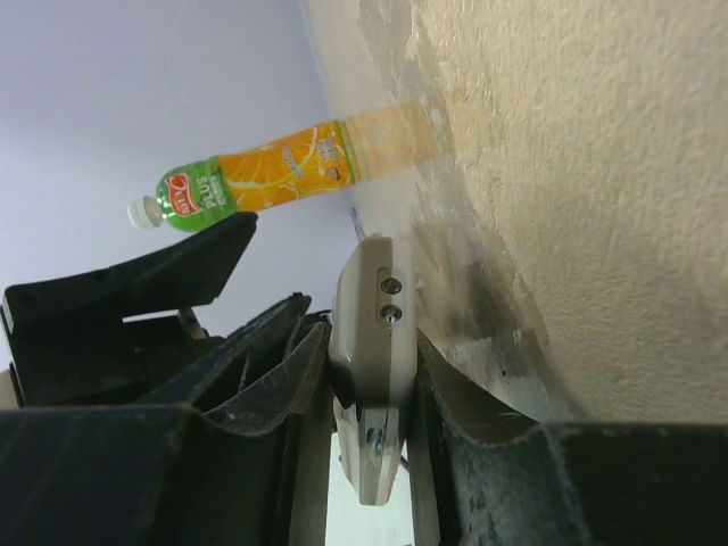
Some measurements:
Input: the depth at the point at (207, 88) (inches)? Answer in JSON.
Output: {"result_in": 25}
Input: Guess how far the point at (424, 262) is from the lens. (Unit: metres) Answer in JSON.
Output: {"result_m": 0.21}
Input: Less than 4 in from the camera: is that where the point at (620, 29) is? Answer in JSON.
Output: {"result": true}
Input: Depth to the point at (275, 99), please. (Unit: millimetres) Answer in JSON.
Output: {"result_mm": 658}
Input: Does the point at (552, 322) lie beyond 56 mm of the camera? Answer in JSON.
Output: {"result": true}
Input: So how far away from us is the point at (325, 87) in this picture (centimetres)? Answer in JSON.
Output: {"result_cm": 55}
